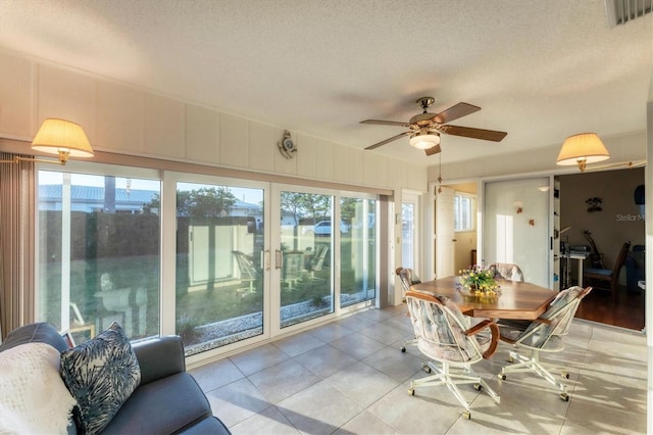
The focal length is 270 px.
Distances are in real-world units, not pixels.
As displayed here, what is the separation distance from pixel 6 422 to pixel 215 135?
2.41 metres

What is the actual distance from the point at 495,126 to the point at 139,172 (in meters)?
3.83

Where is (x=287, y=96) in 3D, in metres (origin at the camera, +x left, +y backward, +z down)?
(0.36, -2.52, -1.11)

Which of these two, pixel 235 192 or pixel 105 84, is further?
pixel 235 192

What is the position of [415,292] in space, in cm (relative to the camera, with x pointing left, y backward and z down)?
(-70, -214, 59)

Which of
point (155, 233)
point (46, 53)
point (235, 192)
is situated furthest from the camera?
point (235, 192)

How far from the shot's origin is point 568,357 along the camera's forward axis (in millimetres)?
2891

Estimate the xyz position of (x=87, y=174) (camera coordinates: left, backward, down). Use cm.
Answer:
(202, -230, -37)

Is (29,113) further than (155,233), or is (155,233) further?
(155,233)

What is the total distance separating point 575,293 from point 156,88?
3.89 metres

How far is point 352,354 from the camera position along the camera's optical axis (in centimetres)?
300

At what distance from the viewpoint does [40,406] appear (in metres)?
1.11

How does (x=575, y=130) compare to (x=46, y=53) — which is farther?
(x=575, y=130)

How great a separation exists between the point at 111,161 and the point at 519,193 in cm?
542

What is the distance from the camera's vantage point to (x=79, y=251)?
2.27 m

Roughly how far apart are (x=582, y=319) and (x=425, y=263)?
2344 mm

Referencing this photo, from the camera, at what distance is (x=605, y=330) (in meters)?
3.59

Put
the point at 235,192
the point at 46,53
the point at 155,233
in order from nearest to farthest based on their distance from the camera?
1. the point at 46,53
2. the point at 155,233
3. the point at 235,192

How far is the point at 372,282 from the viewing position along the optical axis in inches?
189

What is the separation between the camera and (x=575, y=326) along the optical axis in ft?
12.3

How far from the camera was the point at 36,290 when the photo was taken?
2.02 metres

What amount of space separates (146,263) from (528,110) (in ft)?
13.3

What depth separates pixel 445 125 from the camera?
2.34 metres
